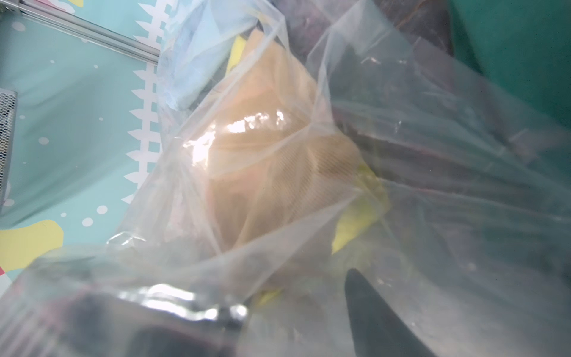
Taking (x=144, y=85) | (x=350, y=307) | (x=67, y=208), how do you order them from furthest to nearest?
1. (x=144, y=85)
2. (x=67, y=208)
3. (x=350, y=307)

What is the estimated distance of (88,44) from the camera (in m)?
0.541

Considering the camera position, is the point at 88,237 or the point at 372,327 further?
the point at 88,237

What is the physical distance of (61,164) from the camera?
481 millimetres

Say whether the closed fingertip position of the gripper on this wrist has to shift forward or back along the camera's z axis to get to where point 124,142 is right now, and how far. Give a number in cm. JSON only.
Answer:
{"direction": "forward", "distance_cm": 47.4}

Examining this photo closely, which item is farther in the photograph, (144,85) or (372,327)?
(144,85)

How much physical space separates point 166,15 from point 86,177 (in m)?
0.439

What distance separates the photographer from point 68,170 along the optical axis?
0.487 meters

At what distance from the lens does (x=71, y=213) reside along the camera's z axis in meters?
0.482

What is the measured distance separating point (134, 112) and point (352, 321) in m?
0.725

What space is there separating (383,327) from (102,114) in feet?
2.410

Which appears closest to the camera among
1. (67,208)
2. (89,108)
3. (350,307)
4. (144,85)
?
(350,307)

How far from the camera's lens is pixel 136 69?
0.610m

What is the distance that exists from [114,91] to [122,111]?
53 millimetres

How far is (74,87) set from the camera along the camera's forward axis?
512 mm

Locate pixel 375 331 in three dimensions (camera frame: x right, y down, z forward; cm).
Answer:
(3.2, 5.0, 6.7)

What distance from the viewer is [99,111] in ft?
1.773

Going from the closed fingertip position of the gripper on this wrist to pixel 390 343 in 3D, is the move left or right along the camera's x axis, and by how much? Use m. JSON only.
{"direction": "right", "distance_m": 0.032}

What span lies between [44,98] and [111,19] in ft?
0.810

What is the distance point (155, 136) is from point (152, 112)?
2.79 inches

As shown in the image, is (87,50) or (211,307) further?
(87,50)

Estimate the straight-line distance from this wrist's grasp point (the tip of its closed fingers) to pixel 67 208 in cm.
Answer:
64.2

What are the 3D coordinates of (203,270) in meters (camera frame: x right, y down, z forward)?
(-0.046, 0.054, 0.118)

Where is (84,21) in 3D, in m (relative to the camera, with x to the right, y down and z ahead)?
(-0.516, -0.370, 0.522)

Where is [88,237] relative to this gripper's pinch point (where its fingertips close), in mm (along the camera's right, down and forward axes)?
(-482, 101, 401)

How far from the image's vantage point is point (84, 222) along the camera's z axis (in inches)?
19.51

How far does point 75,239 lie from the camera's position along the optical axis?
0.483 meters
